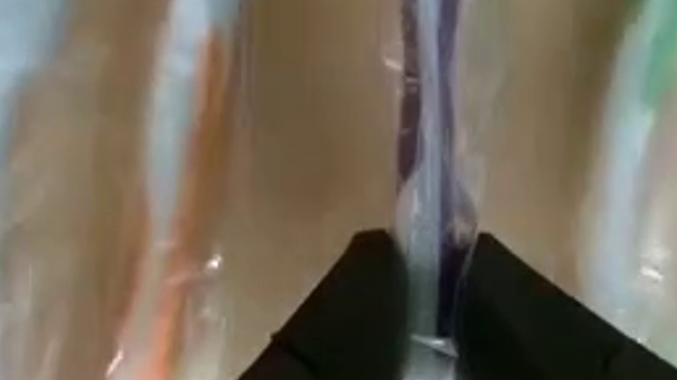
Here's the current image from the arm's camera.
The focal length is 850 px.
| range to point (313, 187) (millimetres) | 112 |
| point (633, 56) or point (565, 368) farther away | point (633, 56) |
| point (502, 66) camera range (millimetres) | 111 |
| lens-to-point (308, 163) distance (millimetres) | 110 |
